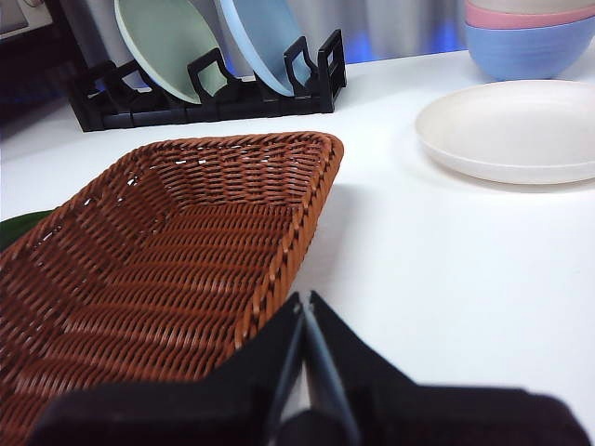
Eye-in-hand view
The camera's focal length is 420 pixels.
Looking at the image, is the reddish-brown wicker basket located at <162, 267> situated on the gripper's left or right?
Left
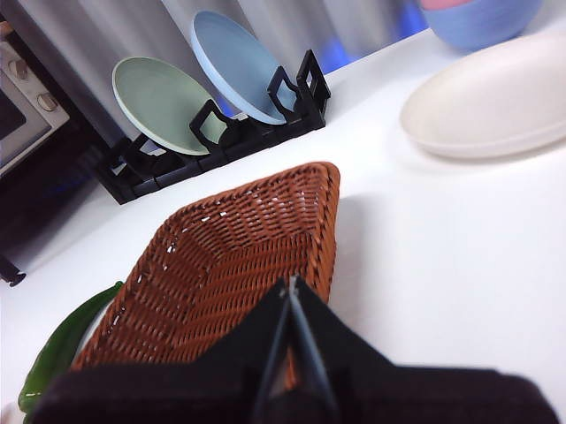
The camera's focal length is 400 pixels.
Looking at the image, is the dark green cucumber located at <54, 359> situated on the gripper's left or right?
Left
